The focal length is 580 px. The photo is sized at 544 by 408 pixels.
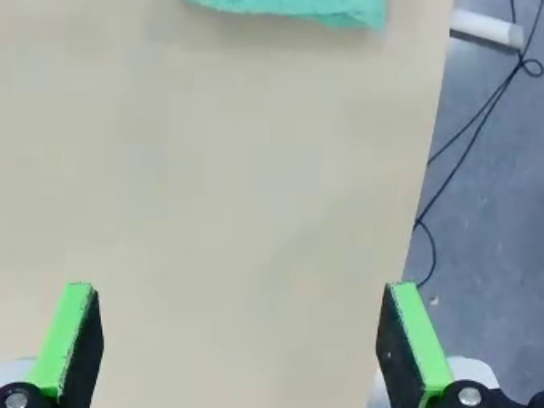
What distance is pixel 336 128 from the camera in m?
0.469

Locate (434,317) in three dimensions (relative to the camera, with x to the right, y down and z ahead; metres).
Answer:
(0.408, 0.286, 1.396)

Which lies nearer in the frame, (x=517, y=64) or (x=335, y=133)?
(x=335, y=133)

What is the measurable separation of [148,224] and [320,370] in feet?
0.603

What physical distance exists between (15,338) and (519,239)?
1294 mm

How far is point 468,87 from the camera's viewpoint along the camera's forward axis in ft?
4.629

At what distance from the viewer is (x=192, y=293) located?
1.496 ft

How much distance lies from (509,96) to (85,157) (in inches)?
49.72

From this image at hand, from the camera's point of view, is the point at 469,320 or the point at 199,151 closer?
the point at 199,151

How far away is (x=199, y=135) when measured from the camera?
0.460 m

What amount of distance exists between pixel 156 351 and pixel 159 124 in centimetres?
18.5

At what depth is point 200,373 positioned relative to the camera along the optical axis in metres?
0.455

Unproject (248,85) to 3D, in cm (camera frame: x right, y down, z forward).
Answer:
(-1.8, -9.6, 46.4)

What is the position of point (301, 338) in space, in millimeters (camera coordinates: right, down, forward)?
(25, 109, 461)

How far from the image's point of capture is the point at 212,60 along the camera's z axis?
1.520 feet

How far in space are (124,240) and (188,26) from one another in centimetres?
18.5

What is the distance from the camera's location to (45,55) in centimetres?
45.3

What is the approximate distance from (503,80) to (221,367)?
124.5cm

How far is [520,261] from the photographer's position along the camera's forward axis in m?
1.414

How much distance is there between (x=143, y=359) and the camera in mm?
452

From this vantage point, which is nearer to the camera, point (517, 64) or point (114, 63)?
point (114, 63)
